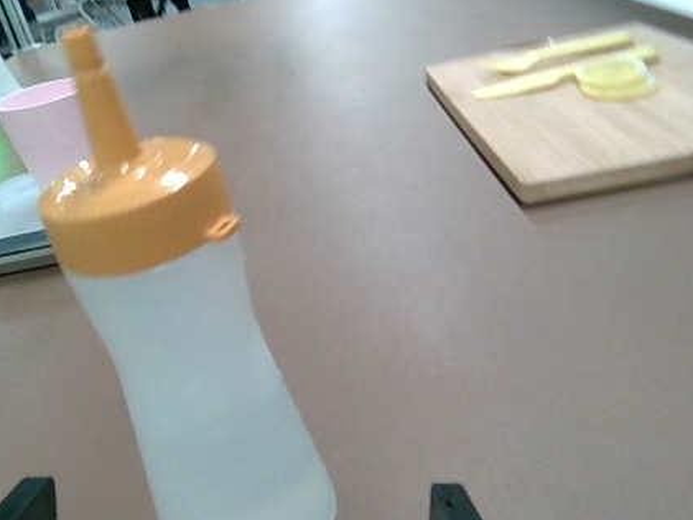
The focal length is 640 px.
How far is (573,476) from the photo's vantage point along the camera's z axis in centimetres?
25.6

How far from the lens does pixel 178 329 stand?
0.175 m

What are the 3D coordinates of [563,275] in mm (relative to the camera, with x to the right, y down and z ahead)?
(122, 9, 373)

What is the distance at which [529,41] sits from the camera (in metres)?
0.794

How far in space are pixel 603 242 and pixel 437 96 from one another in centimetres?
33.3

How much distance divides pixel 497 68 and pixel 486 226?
0.299 metres

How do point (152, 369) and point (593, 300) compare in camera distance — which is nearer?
point (152, 369)

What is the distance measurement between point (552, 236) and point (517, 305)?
0.249 ft

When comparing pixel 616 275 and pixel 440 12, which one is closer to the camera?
pixel 616 275

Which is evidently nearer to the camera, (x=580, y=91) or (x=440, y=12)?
(x=580, y=91)

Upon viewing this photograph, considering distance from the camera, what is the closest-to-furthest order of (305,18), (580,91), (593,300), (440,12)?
(593,300) < (580,91) < (440,12) < (305,18)

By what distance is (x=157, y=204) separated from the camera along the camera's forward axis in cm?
15.8

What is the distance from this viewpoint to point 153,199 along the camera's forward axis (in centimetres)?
15.7

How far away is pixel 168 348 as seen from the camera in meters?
0.177

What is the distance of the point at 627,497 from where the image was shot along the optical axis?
9.61 inches

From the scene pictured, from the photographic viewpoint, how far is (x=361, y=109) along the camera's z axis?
0.690m

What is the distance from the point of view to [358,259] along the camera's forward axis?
16.66 inches

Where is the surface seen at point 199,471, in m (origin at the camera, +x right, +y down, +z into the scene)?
(-0.047, 0.068, 0.201)

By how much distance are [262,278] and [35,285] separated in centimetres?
18.7

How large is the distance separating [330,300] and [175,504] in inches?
7.49

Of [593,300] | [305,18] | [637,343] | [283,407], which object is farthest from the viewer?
[305,18]

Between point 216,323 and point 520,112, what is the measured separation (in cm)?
44.8

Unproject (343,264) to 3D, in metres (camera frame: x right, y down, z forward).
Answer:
(-0.003, 0.003, 0.422)
